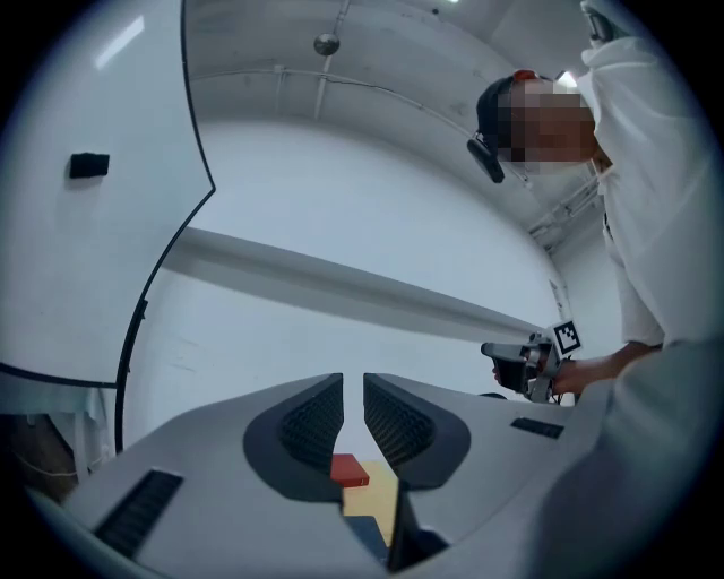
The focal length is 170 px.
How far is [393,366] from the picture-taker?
0.712 m

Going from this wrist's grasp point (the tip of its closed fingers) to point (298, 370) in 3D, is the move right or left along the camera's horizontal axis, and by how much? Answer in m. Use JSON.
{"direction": "left", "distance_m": 0.245}

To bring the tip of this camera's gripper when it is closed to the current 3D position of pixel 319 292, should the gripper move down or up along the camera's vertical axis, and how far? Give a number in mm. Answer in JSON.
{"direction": "up", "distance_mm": 47}

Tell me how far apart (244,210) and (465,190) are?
1994 millimetres

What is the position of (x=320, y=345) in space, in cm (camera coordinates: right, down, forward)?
(-15.8, 22.0, 66.2)

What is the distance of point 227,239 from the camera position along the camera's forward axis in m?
0.574

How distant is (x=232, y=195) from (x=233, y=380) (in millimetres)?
817

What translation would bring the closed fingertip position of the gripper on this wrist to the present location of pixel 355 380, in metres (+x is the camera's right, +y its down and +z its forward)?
(-0.025, 0.311, 0.537)

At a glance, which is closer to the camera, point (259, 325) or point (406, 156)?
point (259, 325)

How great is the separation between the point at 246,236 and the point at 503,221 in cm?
245.4

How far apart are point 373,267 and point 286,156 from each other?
94.1 centimetres

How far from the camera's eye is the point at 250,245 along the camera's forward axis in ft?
1.981

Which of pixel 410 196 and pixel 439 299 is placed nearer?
pixel 439 299

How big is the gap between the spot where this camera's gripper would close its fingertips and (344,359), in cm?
60.7

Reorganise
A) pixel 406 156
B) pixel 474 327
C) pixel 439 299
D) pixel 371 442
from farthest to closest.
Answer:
pixel 406 156
pixel 474 327
pixel 439 299
pixel 371 442

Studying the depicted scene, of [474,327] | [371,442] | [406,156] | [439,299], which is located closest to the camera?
[371,442]

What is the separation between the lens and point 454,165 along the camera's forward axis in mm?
1526

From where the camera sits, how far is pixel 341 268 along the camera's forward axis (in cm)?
67.8

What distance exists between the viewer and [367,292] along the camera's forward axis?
2.665 ft

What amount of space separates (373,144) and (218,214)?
57.68 inches

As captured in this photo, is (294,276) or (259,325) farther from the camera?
(294,276)

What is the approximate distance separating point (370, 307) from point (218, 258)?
0.757 m

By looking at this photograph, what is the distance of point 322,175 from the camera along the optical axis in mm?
871

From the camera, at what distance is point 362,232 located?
76.0cm

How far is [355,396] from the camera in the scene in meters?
0.622

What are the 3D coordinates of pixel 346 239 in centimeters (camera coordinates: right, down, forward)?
(-5.7, -22.2, 71.5)

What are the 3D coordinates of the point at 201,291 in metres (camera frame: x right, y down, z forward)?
(-0.688, 0.001, 0.589)
